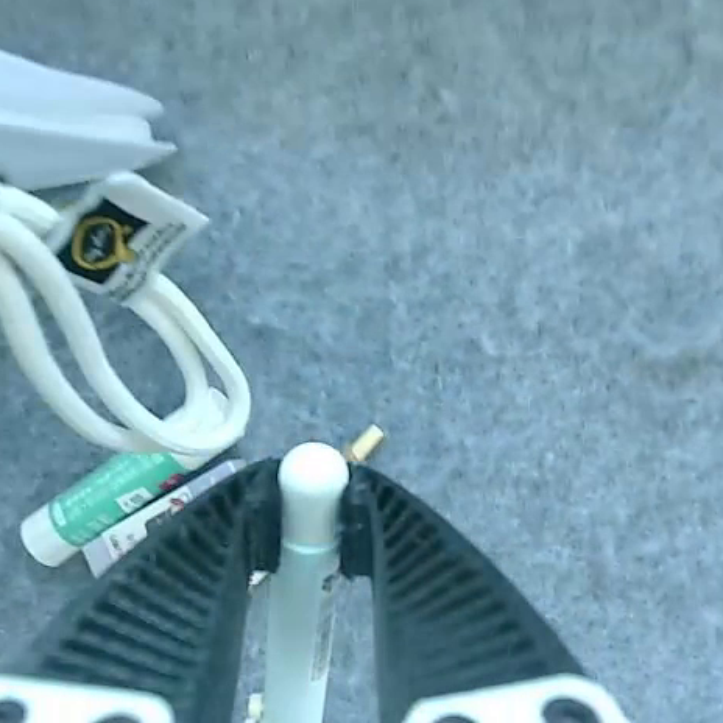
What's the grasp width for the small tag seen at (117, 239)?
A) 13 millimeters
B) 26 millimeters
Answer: B
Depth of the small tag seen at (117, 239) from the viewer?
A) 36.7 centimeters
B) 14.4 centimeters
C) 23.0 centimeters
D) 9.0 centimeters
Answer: B
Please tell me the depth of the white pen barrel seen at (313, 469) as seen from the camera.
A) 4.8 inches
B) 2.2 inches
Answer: A
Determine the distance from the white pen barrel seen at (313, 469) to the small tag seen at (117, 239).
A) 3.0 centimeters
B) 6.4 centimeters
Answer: B
